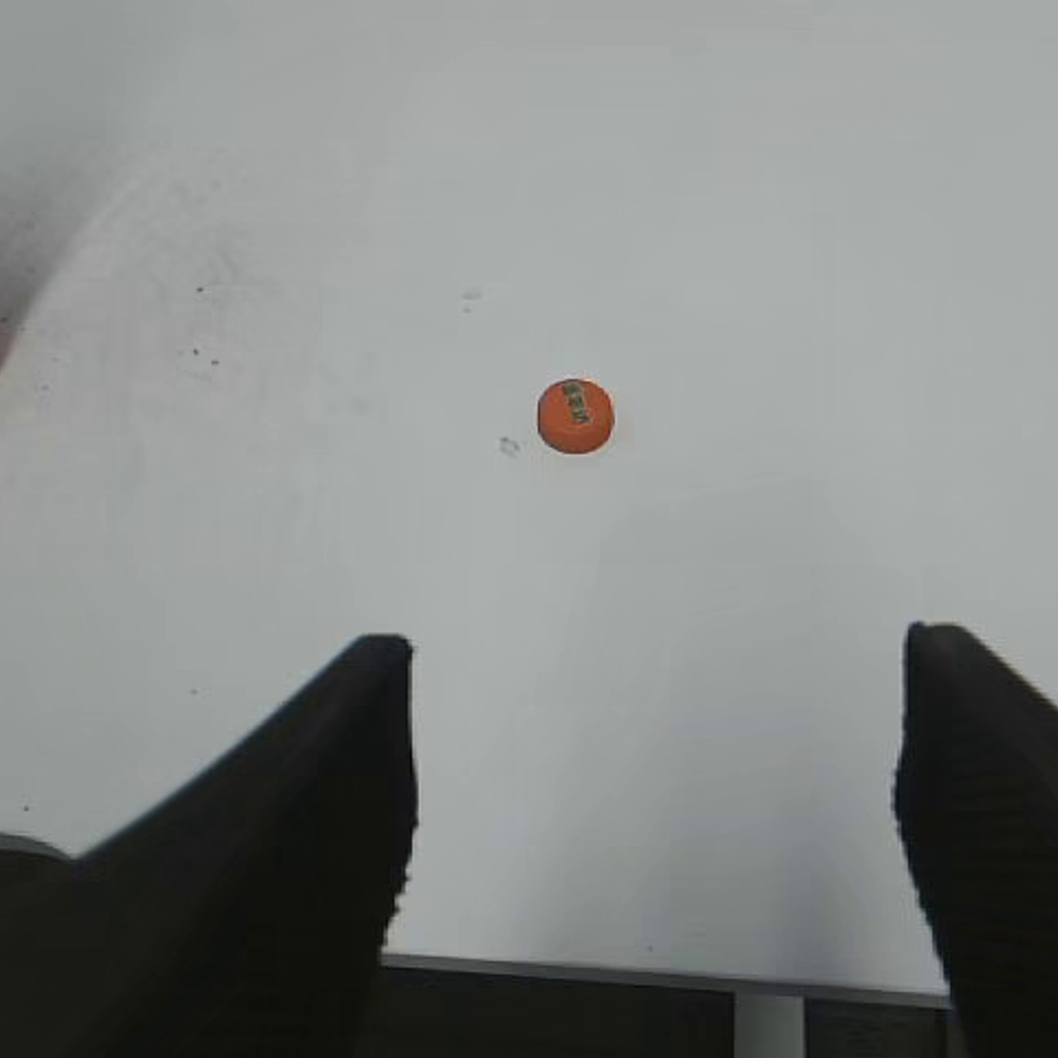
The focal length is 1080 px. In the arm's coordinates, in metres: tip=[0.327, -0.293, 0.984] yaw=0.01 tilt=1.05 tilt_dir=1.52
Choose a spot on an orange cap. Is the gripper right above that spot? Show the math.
Orange cap: at (574, 408)
Spot straight below the gripper: (561, 1047)
Error right in the picture ≈ -0.005 m
Error up in the picture ≈ 0.216 m
Picture right, in the arm's axes = (cos(yaw), sin(yaw)) = (cos(0.01), sin(0.01)) = (1.000, 0.010)
Picture up, in the arm's axes = (-sin(yaw), cos(yaw)) = (-0.010, 1.000)
Move = error right × picture right + error up × picture up = -0.005 × (1.000, 0.010) + 0.216 × (-0.010, 1.000) = (-0.007, 0.216) m
New position = tip + move = (0.327, -0.293) + (-0.007, 0.216) = (0.320, -0.077) m
Length of the move = √((-0.007)² + 0.216²) = 0.216 m
Lined up (within 0.02 m)? 0.216 ≥ 0.02, so no
